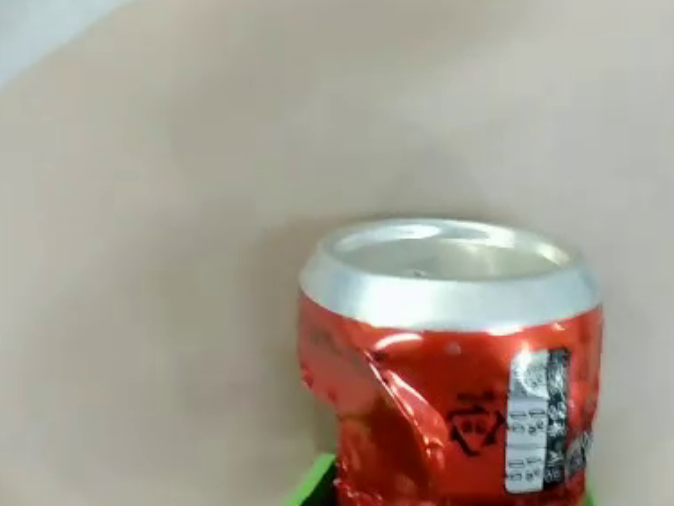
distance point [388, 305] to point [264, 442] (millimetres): 61
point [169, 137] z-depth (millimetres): 131
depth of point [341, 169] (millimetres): 132
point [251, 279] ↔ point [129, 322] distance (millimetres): 30
